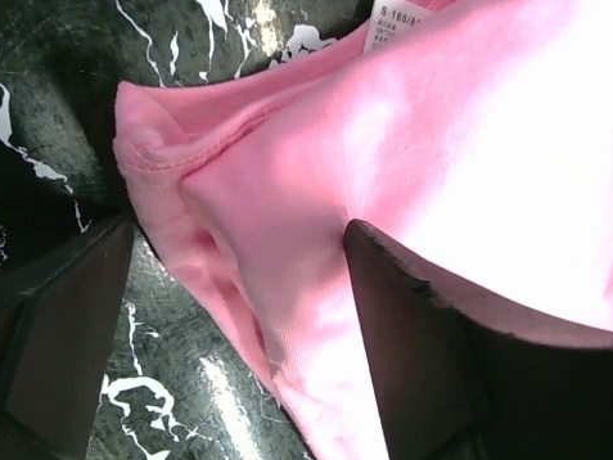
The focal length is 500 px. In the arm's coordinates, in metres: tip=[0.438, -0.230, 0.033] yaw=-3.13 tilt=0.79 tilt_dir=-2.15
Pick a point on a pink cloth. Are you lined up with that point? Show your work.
Pink cloth: at (487, 138)
Spot straight below the gripper: (235, 234)
Error right in the picture ~ 0.078 m
Error up in the picture ~ 0.027 m
Picture right, in the arm's axes = (cos(yaw), sin(yaw)) = (cos(-3.13), sin(-3.13)) = (-1.000, -0.012)
Picture up, in the arm's axes = (-sin(yaw), cos(yaw)) = (0.012, -1.000)
Move = error right * picture right + error up * picture up = 0.078 * (-1.000, -0.012) + 0.027 * (0.012, -1.000) = (-0.078, -0.028) m
Goal = tip + move = (0.438, -0.230) + (-0.078, -0.028) = (0.360, -0.258) m
Distance to move = sqrt((-0.078)**2 + (-0.028)**2) = 0.083 m
Lined up (within 0.02 m)? 0.083 >= 0.02, so no
